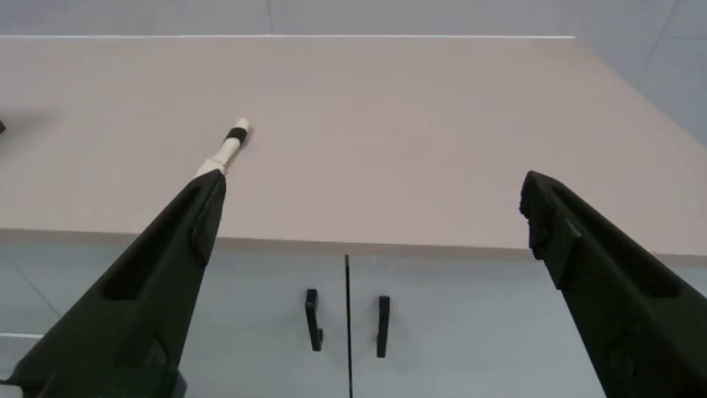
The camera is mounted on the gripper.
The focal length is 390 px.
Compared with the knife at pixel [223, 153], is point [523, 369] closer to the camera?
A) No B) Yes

A) No

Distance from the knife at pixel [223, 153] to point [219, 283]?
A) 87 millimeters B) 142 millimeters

B) 142 millimeters

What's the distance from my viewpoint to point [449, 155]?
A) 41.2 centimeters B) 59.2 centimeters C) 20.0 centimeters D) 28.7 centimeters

A) 41.2 centimeters

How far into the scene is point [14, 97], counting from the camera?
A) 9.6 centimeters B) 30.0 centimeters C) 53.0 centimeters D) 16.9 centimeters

C) 53.0 centimeters

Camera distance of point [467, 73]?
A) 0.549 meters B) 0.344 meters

A) 0.549 meters

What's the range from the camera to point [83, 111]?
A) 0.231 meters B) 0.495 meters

B) 0.495 meters

